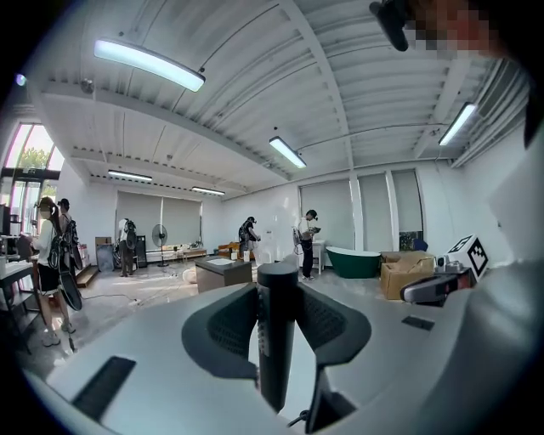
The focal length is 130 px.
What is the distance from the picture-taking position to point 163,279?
7.998 feet

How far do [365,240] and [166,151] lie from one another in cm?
544.9

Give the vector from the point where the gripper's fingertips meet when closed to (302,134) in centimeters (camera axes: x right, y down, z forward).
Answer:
(51.0, -167.5, 205.1)

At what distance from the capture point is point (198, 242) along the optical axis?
4907mm

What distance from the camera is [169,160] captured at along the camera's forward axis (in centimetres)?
254.2

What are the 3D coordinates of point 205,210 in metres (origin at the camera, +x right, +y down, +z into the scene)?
(-3.038, -0.406, 5.198)

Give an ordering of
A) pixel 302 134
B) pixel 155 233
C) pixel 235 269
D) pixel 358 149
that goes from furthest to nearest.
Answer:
1. pixel 155 233
2. pixel 358 149
3. pixel 302 134
4. pixel 235 269

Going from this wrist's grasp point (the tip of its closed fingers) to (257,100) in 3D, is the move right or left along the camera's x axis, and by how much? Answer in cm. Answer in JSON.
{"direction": "left", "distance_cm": 25.6}

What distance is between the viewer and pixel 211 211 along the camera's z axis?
212.44 inches

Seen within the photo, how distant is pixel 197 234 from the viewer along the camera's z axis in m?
5.04

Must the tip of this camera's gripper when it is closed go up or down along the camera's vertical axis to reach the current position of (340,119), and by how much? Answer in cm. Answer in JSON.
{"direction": "up", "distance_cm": 157.2}

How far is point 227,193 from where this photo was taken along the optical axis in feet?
17.92

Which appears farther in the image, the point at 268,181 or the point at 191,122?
the point at 268,181

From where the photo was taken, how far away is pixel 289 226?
14.036ft

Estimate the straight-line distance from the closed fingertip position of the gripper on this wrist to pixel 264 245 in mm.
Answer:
4682

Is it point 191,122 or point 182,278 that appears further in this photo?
point 182,278

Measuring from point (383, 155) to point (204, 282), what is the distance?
473.0cm

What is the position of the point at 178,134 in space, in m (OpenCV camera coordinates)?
(-1.805, -1.588, 1.800)

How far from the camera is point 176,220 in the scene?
4372 millimetres

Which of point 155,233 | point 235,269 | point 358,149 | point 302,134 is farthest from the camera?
point 155,233

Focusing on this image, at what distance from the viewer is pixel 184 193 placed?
4.64m

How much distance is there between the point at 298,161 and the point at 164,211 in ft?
16.43

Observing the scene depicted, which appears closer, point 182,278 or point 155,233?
point 182,278

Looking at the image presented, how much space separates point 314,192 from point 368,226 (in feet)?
6.31

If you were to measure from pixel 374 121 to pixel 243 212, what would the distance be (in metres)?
5.14

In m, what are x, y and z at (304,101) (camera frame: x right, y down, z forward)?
(0.422, -1.678, 1.417)

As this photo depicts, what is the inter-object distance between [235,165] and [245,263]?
273.6 centimetres
